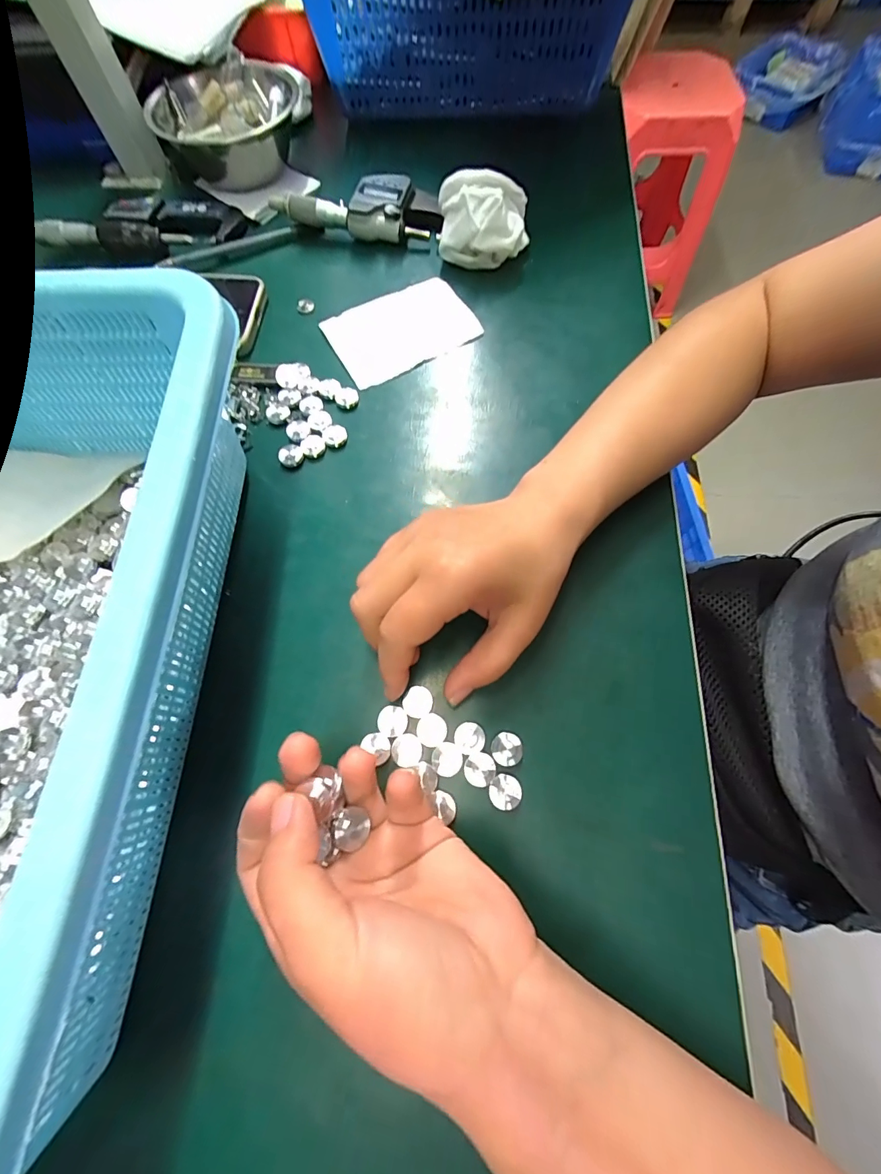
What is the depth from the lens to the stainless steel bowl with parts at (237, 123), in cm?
37.9
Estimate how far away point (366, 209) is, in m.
0.331
